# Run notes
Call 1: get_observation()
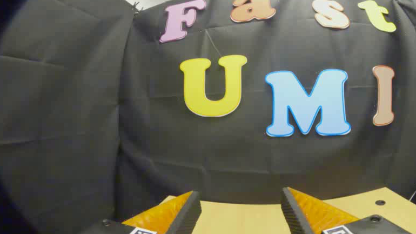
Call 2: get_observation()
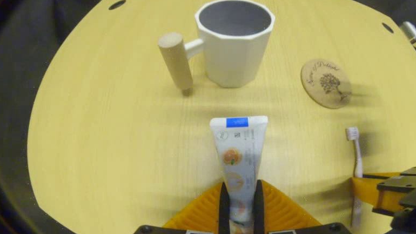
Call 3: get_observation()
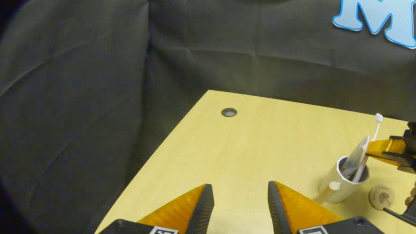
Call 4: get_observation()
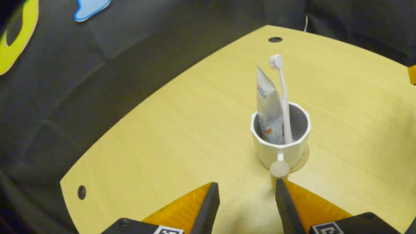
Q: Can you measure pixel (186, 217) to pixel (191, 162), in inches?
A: 8.3 inches
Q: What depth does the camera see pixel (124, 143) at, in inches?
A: 15.1 inches
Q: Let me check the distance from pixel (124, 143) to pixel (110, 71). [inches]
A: 7.8 inches
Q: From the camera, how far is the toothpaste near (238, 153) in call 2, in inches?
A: 4.2 inches
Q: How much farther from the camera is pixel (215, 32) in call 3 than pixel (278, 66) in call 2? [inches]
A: 16.1 inches
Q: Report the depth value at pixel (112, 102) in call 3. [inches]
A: 29.8 inches
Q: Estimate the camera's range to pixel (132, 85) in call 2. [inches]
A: 9.8 inches
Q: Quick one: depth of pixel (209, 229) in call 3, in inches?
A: 11.9 inches
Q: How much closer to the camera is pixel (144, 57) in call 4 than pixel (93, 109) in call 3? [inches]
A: 10.7 inches
